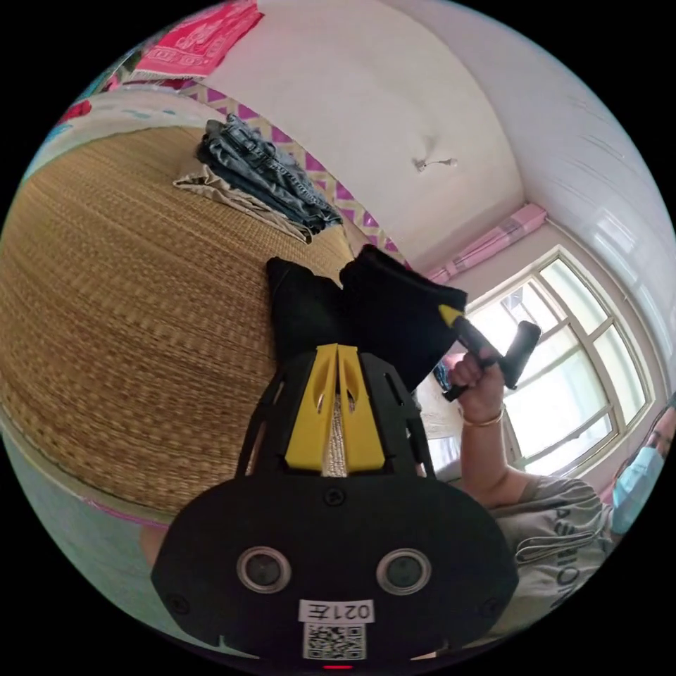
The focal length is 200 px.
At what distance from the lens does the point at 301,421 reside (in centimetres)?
7.5

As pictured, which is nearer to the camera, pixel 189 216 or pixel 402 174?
pixel 189 216

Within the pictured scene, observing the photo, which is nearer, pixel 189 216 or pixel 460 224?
pixel 189 216

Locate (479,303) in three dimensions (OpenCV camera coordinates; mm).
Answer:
(1593, -457, 1883)

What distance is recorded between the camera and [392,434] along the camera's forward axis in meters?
0.070

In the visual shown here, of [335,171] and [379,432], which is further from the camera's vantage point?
[335,171]

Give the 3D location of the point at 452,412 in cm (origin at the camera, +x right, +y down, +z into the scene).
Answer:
(62.8, 37.9, 95.5)

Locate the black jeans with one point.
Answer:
(366,317)

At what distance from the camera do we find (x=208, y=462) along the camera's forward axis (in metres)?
0.123

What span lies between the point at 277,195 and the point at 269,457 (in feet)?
1.559

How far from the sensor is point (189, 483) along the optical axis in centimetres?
10.1

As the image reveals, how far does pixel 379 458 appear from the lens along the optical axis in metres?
0.063

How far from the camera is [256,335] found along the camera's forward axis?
235 millimetres

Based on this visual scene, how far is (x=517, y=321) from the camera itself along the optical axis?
1.616 meters

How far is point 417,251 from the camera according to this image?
7.146 ft

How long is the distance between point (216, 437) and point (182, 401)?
0.140 ft

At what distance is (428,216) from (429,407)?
2.102 meters

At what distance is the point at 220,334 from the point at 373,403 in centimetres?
18.6
